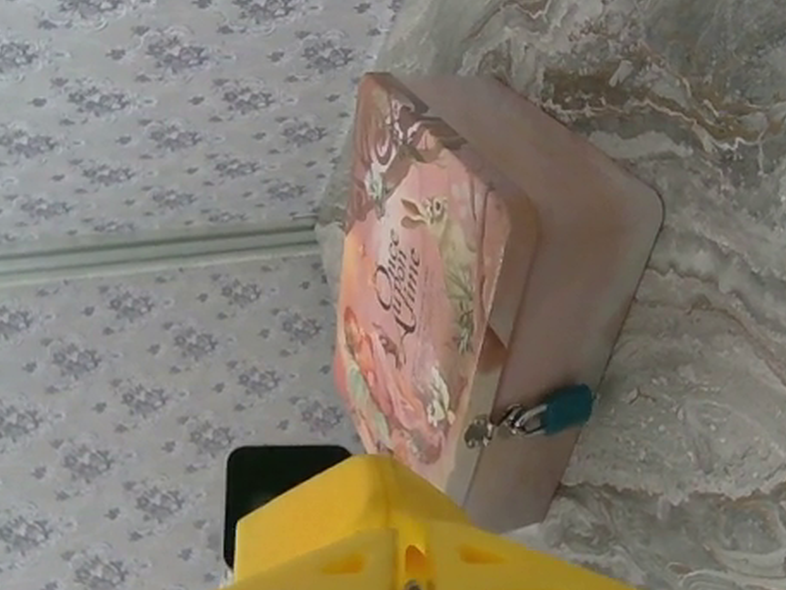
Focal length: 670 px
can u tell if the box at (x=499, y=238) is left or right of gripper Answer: right
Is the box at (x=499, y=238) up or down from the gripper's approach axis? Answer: down
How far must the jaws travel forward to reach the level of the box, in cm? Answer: 18.9
